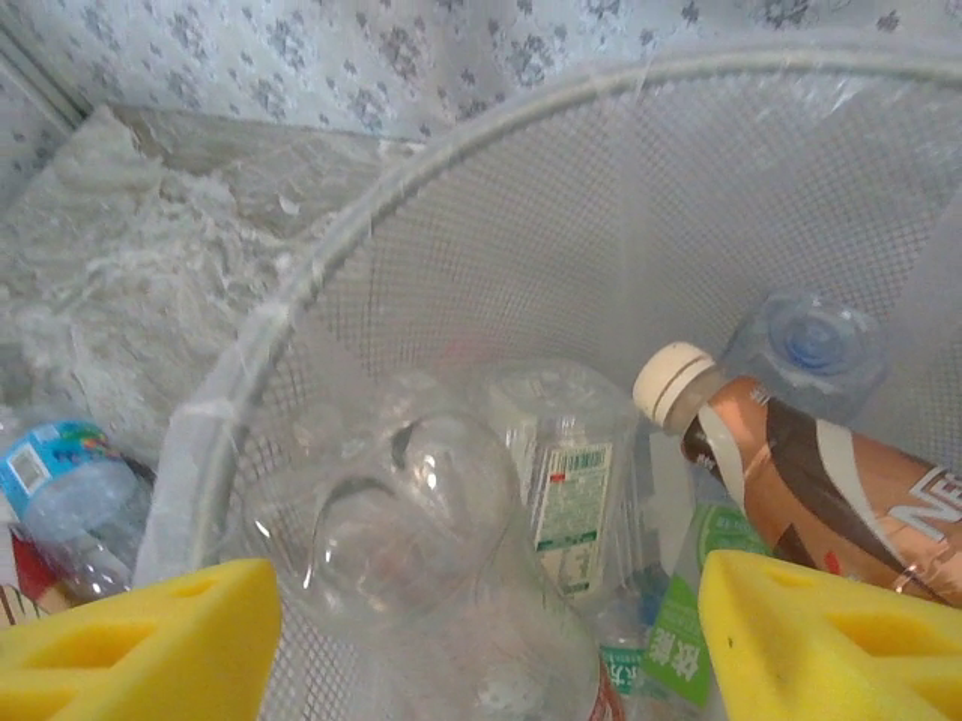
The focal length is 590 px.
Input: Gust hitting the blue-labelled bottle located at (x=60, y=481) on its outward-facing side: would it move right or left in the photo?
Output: right
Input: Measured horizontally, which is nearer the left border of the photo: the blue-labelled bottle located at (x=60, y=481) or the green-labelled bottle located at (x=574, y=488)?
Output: the blue-labelled bottle
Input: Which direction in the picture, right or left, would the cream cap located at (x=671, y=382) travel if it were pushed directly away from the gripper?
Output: right
